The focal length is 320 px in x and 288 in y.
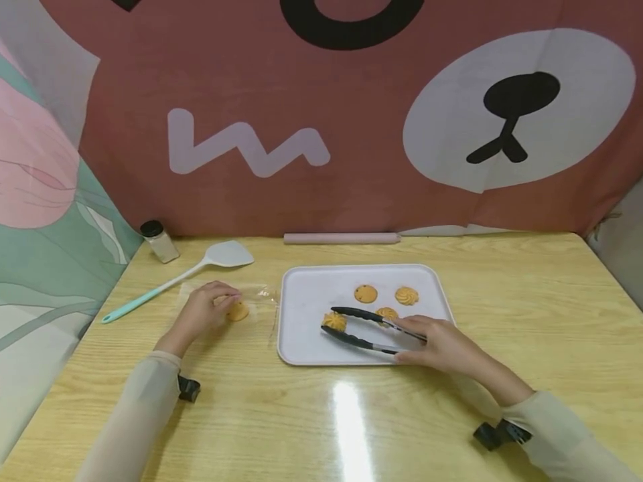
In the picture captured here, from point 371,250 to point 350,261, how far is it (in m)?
0.058

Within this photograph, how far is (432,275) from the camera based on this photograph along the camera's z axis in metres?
0.639

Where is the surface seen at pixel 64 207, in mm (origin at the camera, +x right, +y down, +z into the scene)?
(-439, -64, 515)

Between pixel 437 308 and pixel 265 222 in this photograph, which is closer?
pixel 437 308

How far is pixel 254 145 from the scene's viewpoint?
1.806ft

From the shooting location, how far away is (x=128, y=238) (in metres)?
0.690

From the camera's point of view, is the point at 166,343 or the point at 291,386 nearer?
the point at 166,343

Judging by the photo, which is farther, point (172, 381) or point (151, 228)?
point (151, 228)

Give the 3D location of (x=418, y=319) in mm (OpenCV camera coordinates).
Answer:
(145, 131, 484)

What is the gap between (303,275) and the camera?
25.23 inches

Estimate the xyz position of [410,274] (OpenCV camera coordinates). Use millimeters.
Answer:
(176, 73, 638)

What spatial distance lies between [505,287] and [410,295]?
19.2 cm

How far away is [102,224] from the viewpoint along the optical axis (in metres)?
0.615

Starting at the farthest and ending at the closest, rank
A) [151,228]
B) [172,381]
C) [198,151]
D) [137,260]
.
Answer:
[137,260] > [151,228] > [198,151] > [172,381]

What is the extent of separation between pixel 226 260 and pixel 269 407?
0.327 m

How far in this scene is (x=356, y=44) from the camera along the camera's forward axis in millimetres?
450

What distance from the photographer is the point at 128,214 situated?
0.669 metres

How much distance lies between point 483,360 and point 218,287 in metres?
0.405

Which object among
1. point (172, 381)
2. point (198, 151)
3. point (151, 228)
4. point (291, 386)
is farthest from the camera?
point (151, 228)

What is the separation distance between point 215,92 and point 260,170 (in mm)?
159

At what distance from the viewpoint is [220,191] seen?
0.619 m

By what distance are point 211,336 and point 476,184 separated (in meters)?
0.584

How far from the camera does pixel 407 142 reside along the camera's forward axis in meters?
0.566
